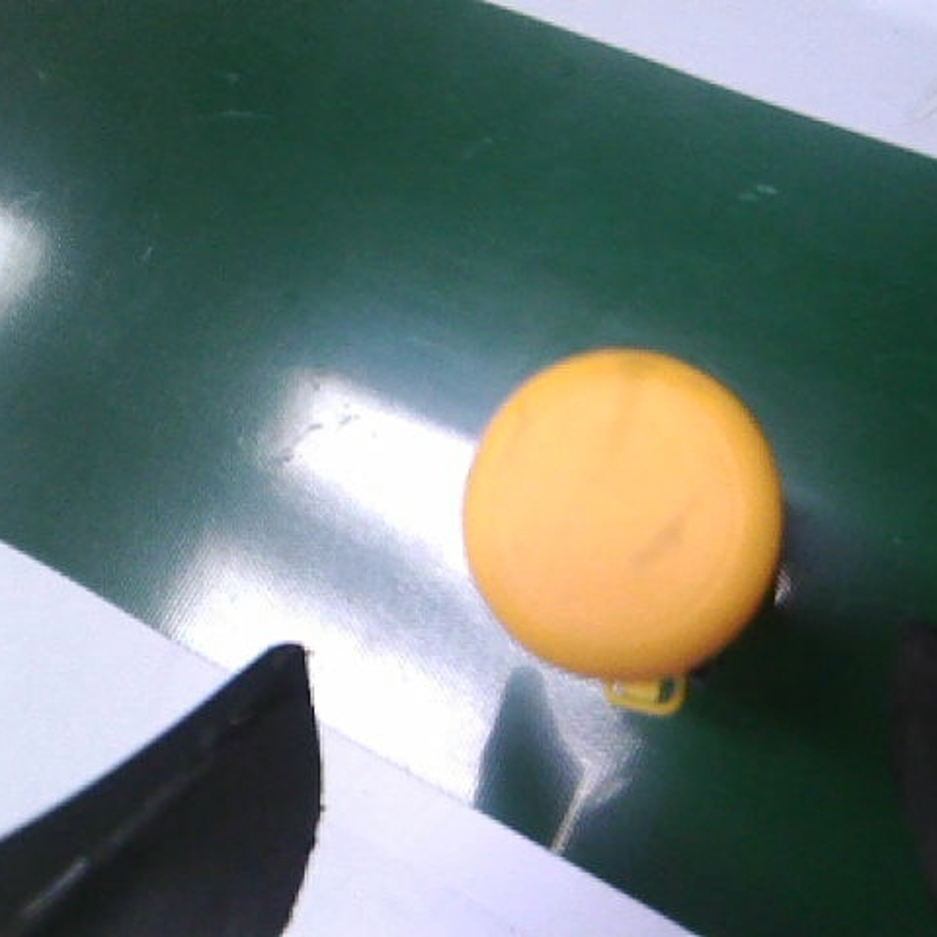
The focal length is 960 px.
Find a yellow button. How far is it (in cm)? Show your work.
Pixel: (625, 508)
Opposite edges: (623, 350), (623, 680)
Apparent span = 680 - 350 = 330 px
Actual span ≈ 3.6 cm
Distance = focal length · actual span / apparent span = 960 · 3.6 / 330 = 10.5 cm
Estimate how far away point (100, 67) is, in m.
0.226
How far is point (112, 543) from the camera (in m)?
0.201
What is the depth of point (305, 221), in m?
0.209
